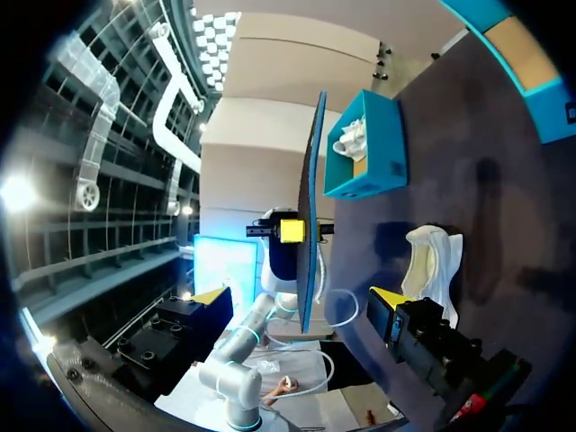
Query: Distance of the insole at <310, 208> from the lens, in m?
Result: 0.17 meters.
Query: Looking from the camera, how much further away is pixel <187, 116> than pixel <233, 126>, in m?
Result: That's about 3.23 meters.
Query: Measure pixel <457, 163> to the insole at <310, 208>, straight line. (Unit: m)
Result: Around 0.37 meters.
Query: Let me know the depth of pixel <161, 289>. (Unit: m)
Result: Close to 5.00 meters.
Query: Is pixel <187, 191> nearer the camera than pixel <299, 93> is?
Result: No.
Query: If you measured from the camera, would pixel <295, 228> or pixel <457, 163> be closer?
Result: Pixel <295, 228> is the nearer one.
